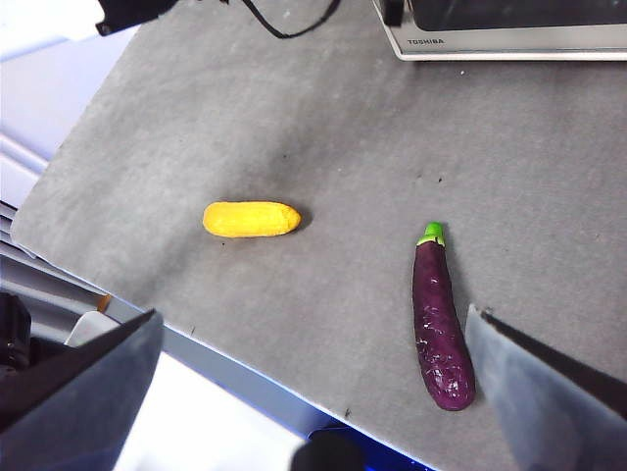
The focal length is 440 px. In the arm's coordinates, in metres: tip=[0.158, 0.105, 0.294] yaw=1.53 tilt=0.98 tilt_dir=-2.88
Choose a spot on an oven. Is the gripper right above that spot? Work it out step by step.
Oven: at (506, 27)
Spot straight below the gripper: (466, 446)
Gap right in the image: about 0.103 m
Gap up in the image: about 0.347 m
Image right, in the arm's axes = (cos(yaw), sin(yaw)) = (cos(1.53), sin(1.53)) = (0.041, 0.999)
Image up, in the arm's axes = (-sin(yaw), cos(yaw)) = (-0.999, 0.041)
Move = gap right * image right + gap up * image up = 0.103 * (0.041, 0.999) + 0.347 * (-0.999, 0.041) = (-0.342, 0.117) m
Goal = tip + move = (0.158, 0.105) + (-0.342, 0.117) = (-0.184, 0.222) m
Distance to move = sqrt((-0.342)^2 + 0.117^2) = 0.361 m
Lined up (within 0.02 m)? 0.361 >= 0.02, so no
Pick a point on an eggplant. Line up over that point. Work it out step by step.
Eggplant: at (442, 317)
Spot straight below the gripper: (466, 446)
Gap right in the image: about 0.001 m
Gap up in the image: about 0.091 m
Image right, in the arm's axes = (cos(yaw), sin(yaw)) = (cos(1.53), sin(1.53)) = (0.041, 0.999)
Image up, in the arm's axes = (-sin(yaw), cos(yaw)) = (-0.999, 0.041)
Move = gap right * image right + gap up * image up = 0.001 * (0.041, 0.999) + 0.091 * (-0.999, 0.041) = (-0.091, 0.005) m
Goal = tip + move = (0.158, 0.105) + (-0.091, 0.005) = (0.067, 0.110) m
Distance to move = sqrt((-0.091)^2 + 0.005^2) = 0.091 m
Lined up to begin with (within 0.02 m)? 0.091 >= 0.02, so no
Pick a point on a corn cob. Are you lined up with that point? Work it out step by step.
Corn cob: at (251, 219)
Spot straight below the gripper: (466, 446)
Gap right in the image: about -0.194 m
Gap up in the image: about 0.234 m
Image right, in the arm's axes = (cos(yaw), sin(yaw)) = (cos(1.53), sin(1.53)) = (0.041, 0.999)
Image up, in the arm's axes = (-sin(yaw), cos(yaw)) = (-0.999, 0.041)
Move = gap right * image right + gap up * image up = -0.194 * (0.041, 0.999) + 0.234 * (-0.999, 0.041) = (-0.242, -0.184) m
Goal = tip + move = (0.158, 0.105) + (-0.242, -0.184) = (-0.084, -0.079) m
Distance to move = sqrt((-0.242)^2 + (-0.184)^2) = 0.304 m
Lined up (within 0.02 m)? 0.304 >= 0.02, so no
